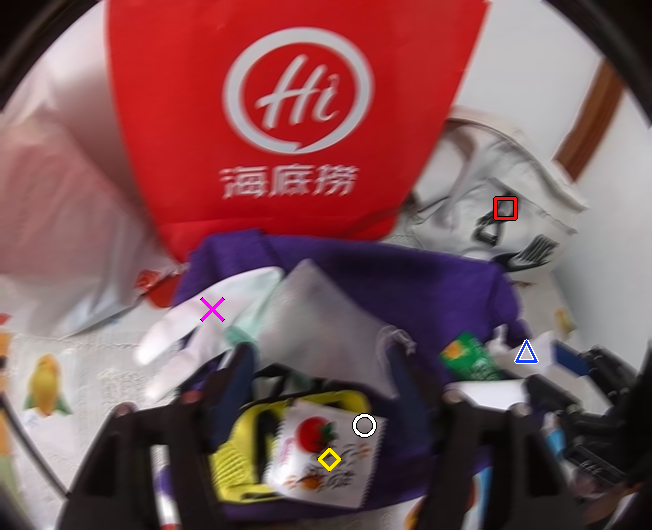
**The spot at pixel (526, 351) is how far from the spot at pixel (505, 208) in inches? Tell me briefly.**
5.7 in

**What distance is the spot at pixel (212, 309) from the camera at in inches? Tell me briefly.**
6.1 in.

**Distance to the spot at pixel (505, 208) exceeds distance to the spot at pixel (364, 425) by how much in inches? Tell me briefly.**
Roughly 2.6 in farther from the camera.

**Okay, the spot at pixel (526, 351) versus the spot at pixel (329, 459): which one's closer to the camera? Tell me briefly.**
The spot at pixel (329, 459) is closest.

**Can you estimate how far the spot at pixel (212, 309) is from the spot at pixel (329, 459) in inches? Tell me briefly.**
They're about 4.7 in apart.

